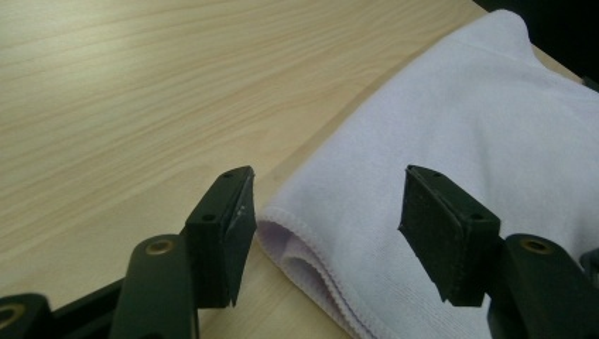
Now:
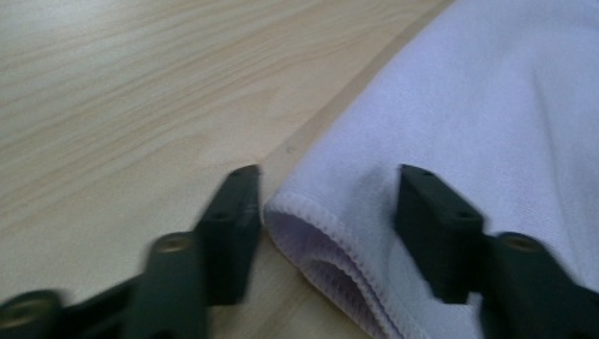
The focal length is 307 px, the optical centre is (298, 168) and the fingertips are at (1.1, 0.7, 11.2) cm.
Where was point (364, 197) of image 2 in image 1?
[331, 212]
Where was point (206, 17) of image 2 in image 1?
[212, 73]
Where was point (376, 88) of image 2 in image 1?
[344, 129]
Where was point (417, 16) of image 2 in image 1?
[384, 70]
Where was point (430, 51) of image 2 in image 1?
[389, 100]
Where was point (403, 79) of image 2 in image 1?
[365, 122]
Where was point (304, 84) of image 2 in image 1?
[289, 126]
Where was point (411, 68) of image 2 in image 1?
[373, 114]
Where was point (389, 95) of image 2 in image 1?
[353, 135]
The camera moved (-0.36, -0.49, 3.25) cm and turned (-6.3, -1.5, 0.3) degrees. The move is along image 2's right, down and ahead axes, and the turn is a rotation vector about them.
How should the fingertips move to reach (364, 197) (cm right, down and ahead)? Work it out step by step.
Match in image 1: (331, 212)
Lens distortion: small
With the camera's turn undone = (331, 212) rotated by (6.3, 1.5, -0.3) degrees = (339, 178)
Disparity in x = 339 − 364 = -25 px
Pixels from centre = 339 − 298 = 41 px
Depth = (focal length × move right − pixels from centre × move ahead) / disparity = (307 × (-0.36) − 41 × 3.25) / (-25) = (-110.52 − 133.25) / (-25) = -243.77 / (-25) = 9.8 cm
Right of the camera = (x − centre x) × depth / focal length = (364 − 298) × 9.8 / 307 = 2.1 cm
Down from the camera = (y − centre y) × depth / focal length = (197 − 168) × 9.8 / 307 = 0.9 cm
Offset = (right, down, depth) − fingertips = (2.1, 0.9, 9.8) − (1.1, 0.7, 11.2) = (1.0, 0.2, -1.4) cm
Would the fingertips close on that exact spot? yes
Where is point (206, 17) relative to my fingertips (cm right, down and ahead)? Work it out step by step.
Match in image 1: (212, 73)
Lens distortion: small
With the camera's turn undone = (212, 73) rotated by (6.3, 1.5, -0.3) degrees = (217, 36)
Disparity in y = 36 − 17 = 19 px
Pixels from centre = 36 − 168 = -132 px
Depth = (focal length × move down − pixels from centre × move ahead) / disparity = (307 × (-0.49) − (-132) × 3.25) / 19 = (-150.43 − (-429)) / 19 = 278.57 / 19 = 14.7 cm
Right of the camera = (x − centre x) × depth / focal length = (206 − 298) × 14.7 / 307 = -4.4 cm
Down from the camera = (y − centre y) × depth / focal length = (17 − 168) × 14.7 / 307 = -7.2 cm
Offset = (right, down, depth) − fingertips = (-4.4, -7.2, 14.7) − (1.1, 0.7, 11.2) = (-5.5, -7.9, 3.5) cm
Would the fingertips close on that exact spot? no
